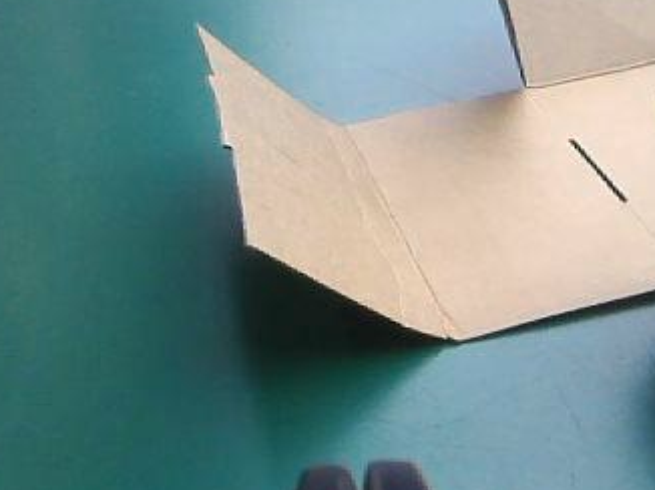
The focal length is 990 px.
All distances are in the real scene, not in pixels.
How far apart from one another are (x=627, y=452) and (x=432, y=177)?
0.616 ft

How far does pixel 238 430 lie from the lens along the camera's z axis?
0.368m

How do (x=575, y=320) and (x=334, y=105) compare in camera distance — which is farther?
(x=334, y=105)

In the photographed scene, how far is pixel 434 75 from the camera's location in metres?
0.567

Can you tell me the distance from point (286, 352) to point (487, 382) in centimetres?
8.2

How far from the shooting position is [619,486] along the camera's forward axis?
0.329 metres

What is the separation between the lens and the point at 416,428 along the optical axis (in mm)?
359

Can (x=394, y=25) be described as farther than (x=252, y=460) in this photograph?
Yes

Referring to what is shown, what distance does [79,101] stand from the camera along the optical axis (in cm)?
58.9

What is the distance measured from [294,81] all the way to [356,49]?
5.0 cm

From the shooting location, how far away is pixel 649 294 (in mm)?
403

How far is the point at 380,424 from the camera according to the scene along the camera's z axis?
362 millimetres

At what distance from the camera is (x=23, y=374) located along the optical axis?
0.406m

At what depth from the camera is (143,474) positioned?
357mm

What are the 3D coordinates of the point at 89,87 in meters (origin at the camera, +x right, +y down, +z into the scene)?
(-0.142, -0.094, 0.601)

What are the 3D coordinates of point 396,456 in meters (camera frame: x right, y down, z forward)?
(0.025, 0.075, 0.349)

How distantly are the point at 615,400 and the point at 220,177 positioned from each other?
23.6 cm

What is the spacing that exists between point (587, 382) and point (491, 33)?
0.961 feet

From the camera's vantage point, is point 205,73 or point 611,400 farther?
point 205,73

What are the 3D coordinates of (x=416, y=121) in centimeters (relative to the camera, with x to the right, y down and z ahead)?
(4.8, -6.6, 52.9)

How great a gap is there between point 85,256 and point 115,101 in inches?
5.84
